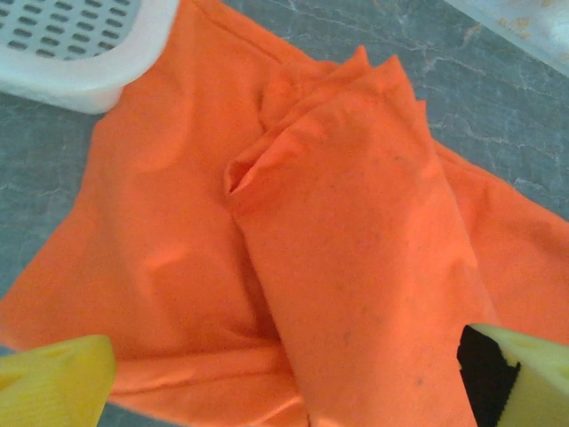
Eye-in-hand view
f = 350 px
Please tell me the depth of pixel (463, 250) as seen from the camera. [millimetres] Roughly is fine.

approximately 218 millimeters

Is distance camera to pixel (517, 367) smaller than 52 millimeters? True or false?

false

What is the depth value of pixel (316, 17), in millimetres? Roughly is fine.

approximately 298 millimeters

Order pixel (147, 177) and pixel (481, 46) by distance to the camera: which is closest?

pixel (147, 177)

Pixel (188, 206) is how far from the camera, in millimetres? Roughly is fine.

approximately 220 millimeters

